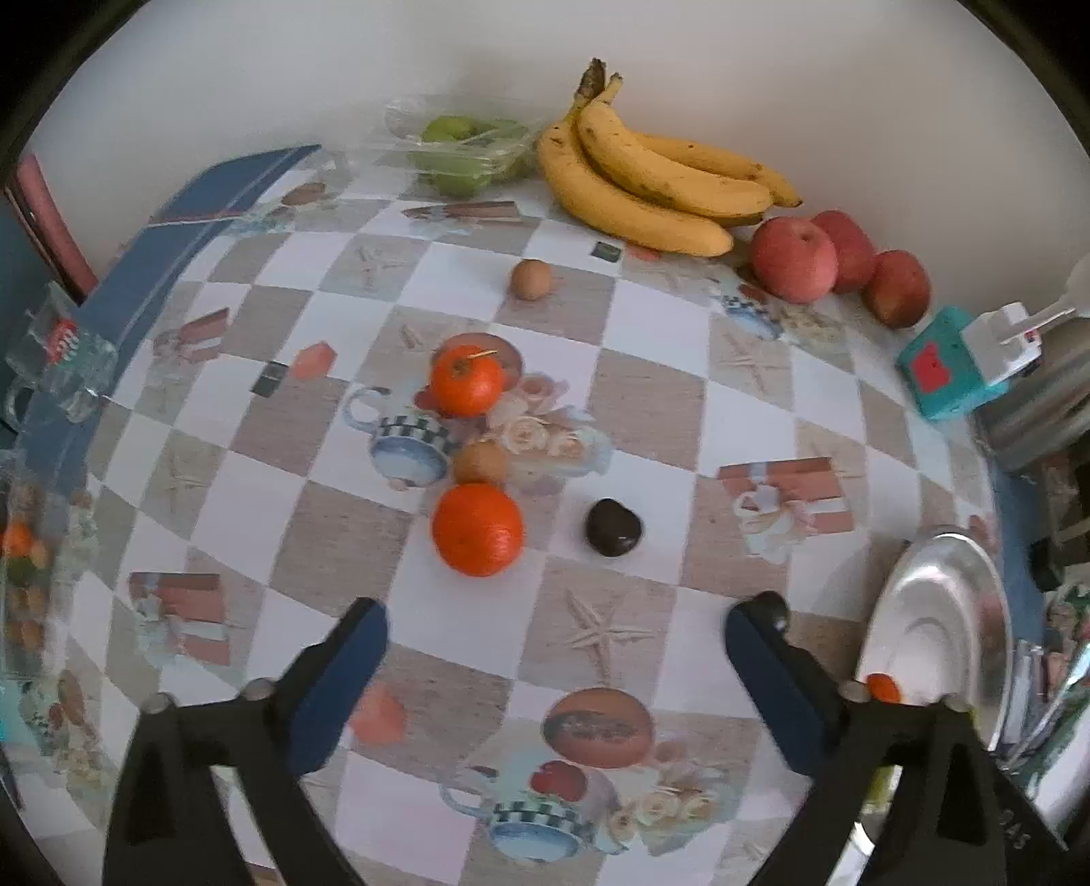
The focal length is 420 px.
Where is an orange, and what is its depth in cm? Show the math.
Location: (478, 530)
Edge pixels: (478, 483), (478, 576)
Span in pixels = 576 − 483 = 93 px
True span ≈ 3.9 cm
Distance from the camera = focal length × true span ÷ span in pixels = 420 × 3.9 ÷ 93 = 17.6 cm
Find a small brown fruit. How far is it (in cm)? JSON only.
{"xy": [531, 278], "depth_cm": 22.8}
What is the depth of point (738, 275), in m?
0.28
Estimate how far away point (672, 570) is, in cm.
19.9
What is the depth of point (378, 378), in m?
0.22
